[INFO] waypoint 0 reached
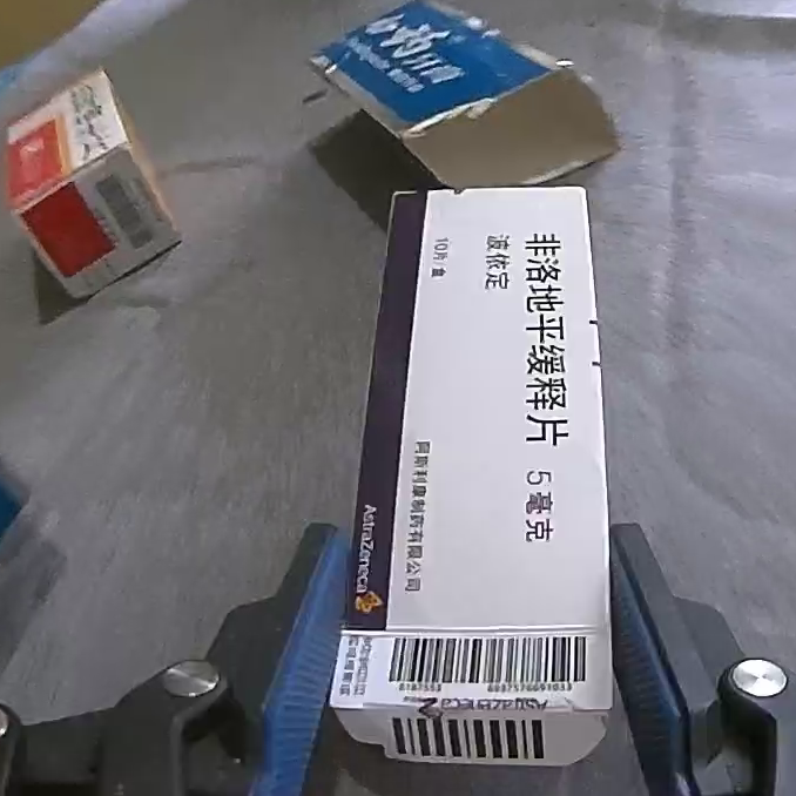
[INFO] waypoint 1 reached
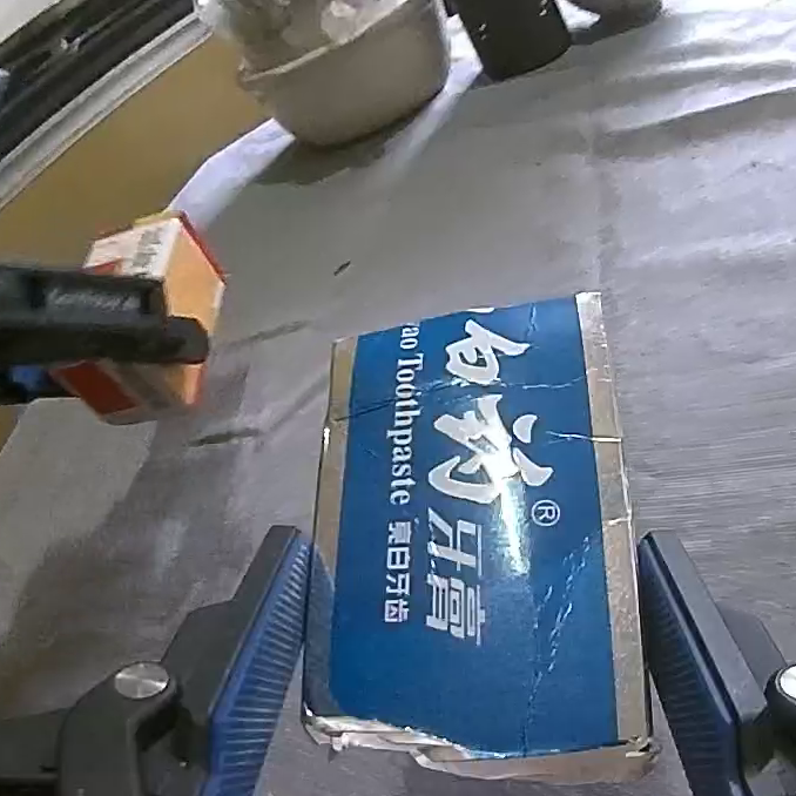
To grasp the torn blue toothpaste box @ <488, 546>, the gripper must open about 0.051 metres.
